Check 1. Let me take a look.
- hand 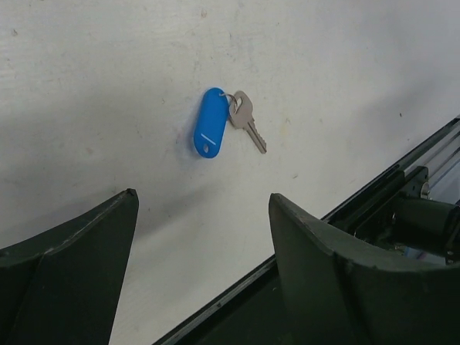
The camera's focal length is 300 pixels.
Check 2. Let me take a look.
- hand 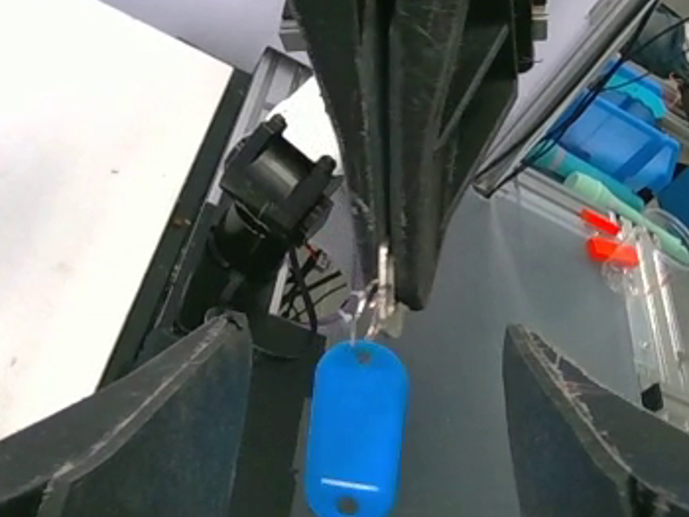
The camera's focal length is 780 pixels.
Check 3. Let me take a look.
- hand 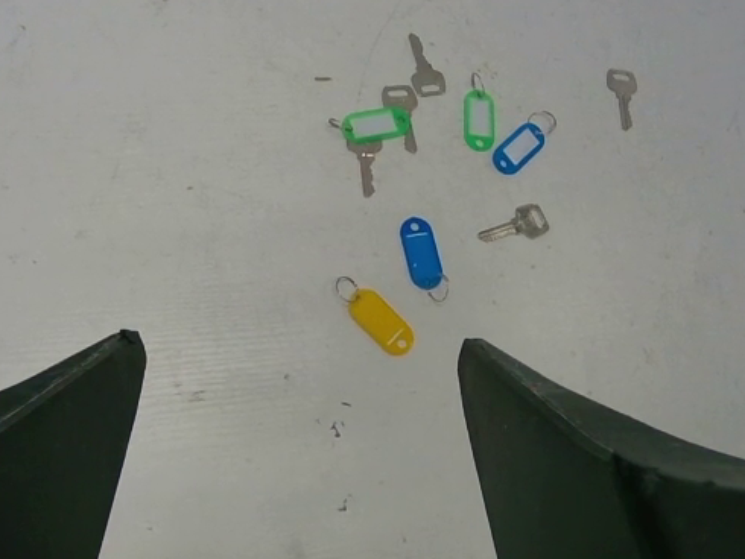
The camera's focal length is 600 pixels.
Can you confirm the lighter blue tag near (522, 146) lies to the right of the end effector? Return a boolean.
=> true
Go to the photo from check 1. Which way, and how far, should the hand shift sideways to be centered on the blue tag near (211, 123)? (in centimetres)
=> Something like 0.4 centimeters right.
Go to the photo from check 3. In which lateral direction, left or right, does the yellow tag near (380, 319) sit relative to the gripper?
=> For the yellow tag near (380, 319), it's right.
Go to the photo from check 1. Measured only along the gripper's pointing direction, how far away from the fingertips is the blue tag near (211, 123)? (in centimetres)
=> 5.8 centimeters along the approach axis.
